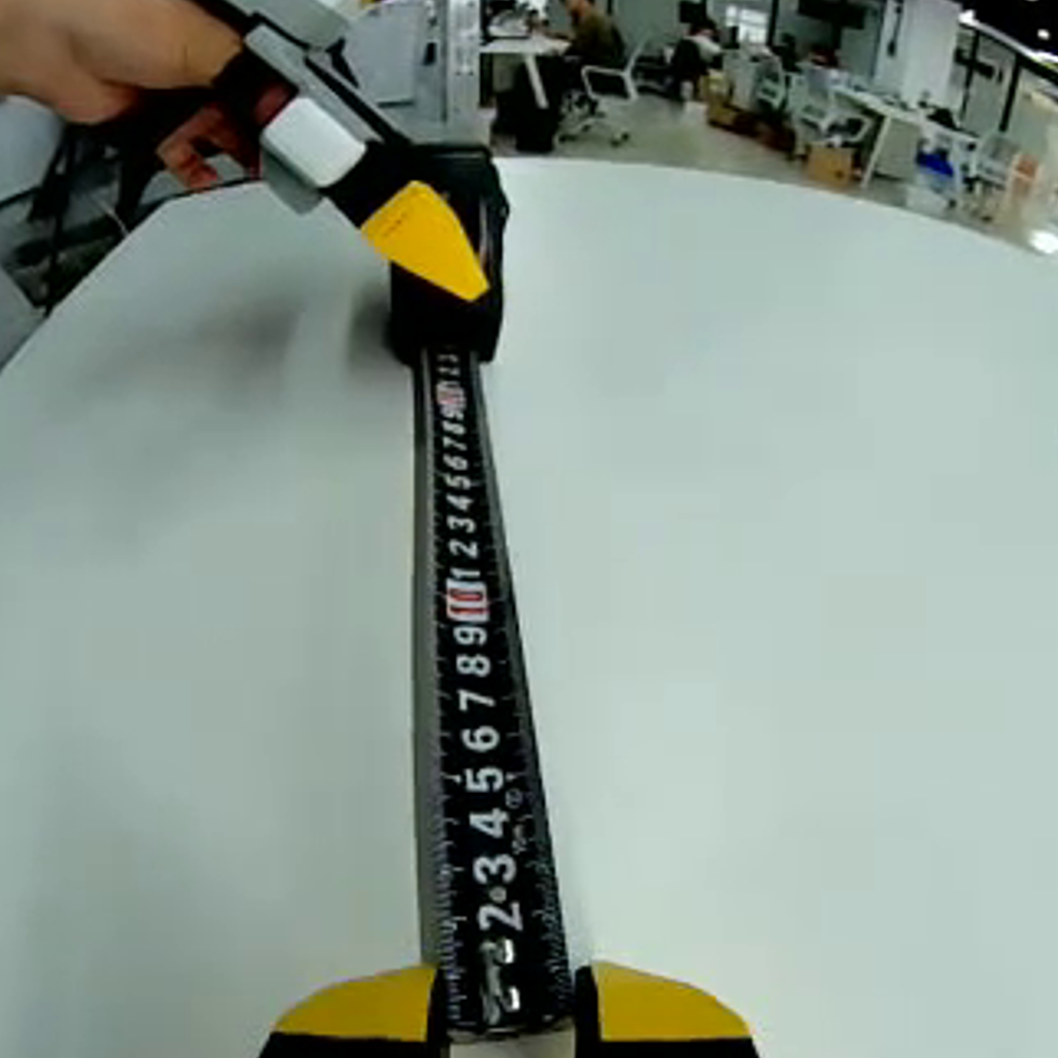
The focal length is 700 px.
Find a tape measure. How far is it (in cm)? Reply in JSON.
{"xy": [494, 918], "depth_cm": 11.4}
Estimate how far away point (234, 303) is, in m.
0.32
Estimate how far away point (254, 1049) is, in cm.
11.1
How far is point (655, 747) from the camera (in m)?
0.16
